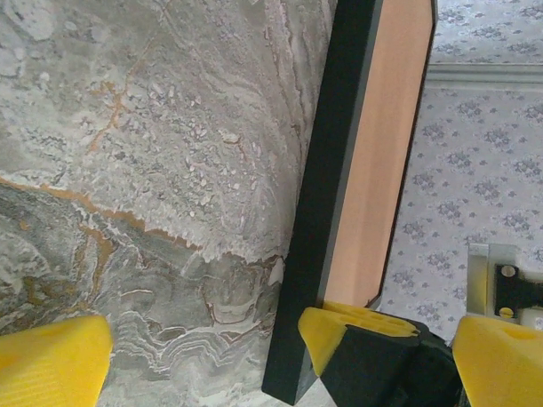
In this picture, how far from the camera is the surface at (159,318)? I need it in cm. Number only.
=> 13.3
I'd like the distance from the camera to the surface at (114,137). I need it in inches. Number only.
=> 4.0
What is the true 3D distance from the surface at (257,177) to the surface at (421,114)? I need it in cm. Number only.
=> 74.7
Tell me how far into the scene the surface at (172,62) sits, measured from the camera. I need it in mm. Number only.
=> 116
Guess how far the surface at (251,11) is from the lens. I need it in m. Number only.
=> 0.149
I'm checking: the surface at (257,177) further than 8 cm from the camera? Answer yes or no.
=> yes
